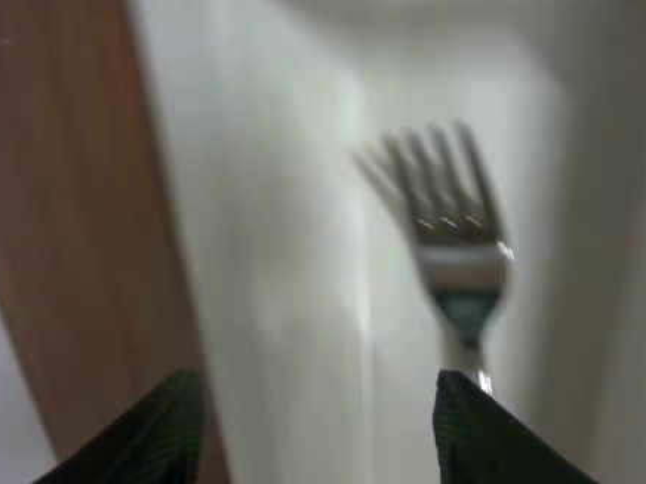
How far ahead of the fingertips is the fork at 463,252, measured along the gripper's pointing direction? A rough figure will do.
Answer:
0.05 m
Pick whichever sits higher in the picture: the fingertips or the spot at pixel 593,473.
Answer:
the fingertips
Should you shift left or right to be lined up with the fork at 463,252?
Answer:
right
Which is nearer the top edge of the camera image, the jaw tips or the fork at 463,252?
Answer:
the fork at 463,252
